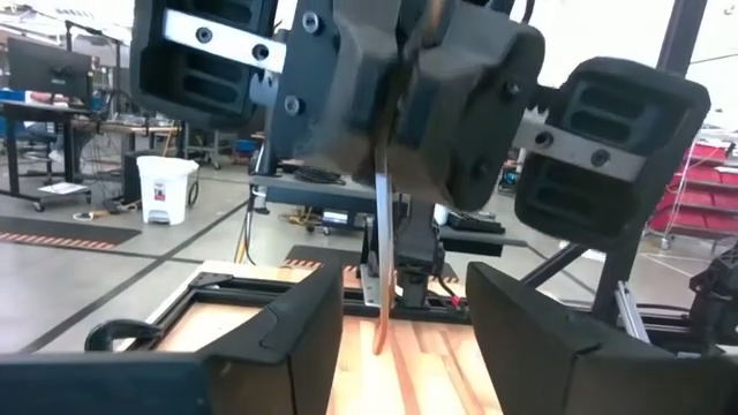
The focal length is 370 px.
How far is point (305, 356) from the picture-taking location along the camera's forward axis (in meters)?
0.066

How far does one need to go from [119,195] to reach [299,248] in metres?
2.100

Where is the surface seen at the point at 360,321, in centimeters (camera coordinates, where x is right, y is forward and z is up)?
(-2.0, 62.1, -18.3)

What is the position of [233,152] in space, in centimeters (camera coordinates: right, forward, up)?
(-227.3, 610.5, 95.7)

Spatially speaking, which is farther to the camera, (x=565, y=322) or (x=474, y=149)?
(x=474, y=149)

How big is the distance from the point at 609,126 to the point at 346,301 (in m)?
0.560

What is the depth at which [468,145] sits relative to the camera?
114 mm

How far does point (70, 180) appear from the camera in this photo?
12.696 feet

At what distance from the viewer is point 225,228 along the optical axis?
365.2 centimetres

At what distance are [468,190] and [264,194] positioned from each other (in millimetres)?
983

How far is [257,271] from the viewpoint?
0.726m

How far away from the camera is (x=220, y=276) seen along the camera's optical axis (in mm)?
666

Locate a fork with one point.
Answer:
[382, 254]

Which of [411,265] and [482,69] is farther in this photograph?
[411,265]

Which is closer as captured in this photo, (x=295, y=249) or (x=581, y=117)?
(x=581, y=117)

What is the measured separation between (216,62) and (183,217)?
149.97 inches

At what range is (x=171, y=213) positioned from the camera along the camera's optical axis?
3.473m

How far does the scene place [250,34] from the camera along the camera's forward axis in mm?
127
